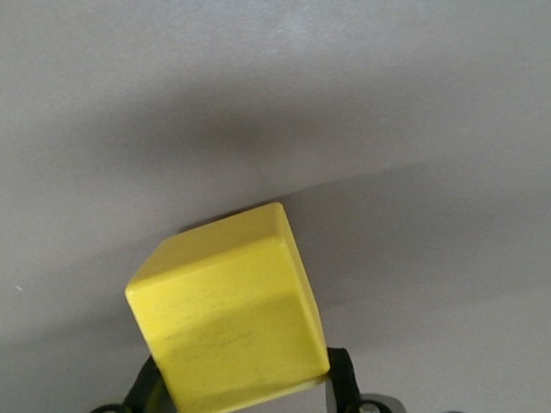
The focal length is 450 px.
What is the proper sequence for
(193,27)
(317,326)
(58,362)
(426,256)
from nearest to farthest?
1. (317,326)
2. (193,27)
3. (426,256)
4. (58,362)

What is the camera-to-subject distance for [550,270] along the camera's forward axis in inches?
7.83

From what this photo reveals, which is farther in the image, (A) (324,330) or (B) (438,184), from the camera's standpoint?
(A) (324,330)

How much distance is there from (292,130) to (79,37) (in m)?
0.089

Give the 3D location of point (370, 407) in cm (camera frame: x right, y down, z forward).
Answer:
(2.5, 5.2, 11.4)

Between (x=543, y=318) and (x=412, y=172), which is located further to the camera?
(x=543, y=318)

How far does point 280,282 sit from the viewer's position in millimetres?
133

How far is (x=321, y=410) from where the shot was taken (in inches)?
8.92

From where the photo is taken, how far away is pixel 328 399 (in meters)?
0.143

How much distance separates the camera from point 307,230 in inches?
7.72

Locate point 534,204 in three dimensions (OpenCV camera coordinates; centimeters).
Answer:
(11.1, -0.1, 18.9)

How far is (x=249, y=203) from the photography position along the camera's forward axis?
7.55 inches

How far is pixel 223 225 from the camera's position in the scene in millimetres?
174

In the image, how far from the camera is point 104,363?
0.716 feet

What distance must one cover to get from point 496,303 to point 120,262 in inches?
6.78

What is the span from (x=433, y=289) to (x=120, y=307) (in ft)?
0.473

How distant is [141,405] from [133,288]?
0.033m

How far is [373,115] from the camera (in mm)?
179

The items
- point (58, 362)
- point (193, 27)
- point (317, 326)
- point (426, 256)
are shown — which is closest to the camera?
point (317, 326)

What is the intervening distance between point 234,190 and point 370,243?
64 mm

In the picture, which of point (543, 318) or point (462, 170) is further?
point (543, 318)

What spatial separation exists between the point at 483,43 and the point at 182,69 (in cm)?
11.6

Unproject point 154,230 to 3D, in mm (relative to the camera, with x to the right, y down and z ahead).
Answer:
(-53, 11, 196)
